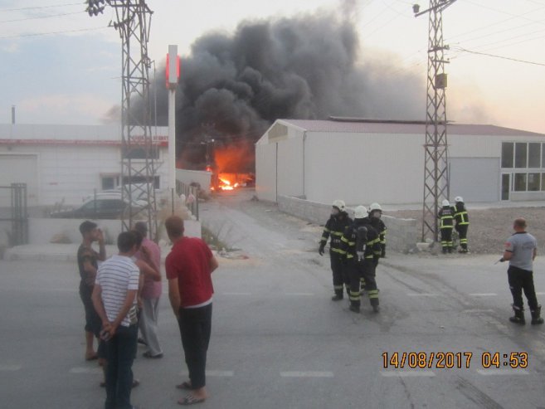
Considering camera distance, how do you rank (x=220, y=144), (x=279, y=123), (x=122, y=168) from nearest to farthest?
(x=122, y=168)
(x=279, y=123)
(x=220, y=144)

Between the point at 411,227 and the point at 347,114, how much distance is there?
61.7m

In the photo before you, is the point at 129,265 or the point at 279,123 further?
the point at 279,123

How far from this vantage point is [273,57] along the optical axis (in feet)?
224

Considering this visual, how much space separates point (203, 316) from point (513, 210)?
25.9 metres

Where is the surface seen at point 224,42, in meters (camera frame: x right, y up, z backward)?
(-6.00, 20.17, -66.51)

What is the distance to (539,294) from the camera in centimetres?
918

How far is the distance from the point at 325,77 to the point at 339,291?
67624 millimetres

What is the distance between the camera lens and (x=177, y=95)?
59835 millimetres

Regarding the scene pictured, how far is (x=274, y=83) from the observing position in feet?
224

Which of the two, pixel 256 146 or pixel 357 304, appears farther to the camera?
pixel 256 146

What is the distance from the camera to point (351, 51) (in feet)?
253

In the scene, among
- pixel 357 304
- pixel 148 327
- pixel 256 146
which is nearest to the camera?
pixel 148 327

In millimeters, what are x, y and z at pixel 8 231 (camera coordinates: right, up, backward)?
(-6836, -709, -13700)

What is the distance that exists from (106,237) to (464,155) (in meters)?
25.0

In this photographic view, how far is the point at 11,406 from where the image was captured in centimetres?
425

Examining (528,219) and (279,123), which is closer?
(528,219)

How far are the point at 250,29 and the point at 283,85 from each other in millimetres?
8157

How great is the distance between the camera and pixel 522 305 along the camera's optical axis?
274 inches

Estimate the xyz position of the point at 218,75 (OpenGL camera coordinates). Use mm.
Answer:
(-6241, 14872, -61686)

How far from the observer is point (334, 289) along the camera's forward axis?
8.39 meters

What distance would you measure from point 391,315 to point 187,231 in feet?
25.6

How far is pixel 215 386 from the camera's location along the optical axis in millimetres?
4759
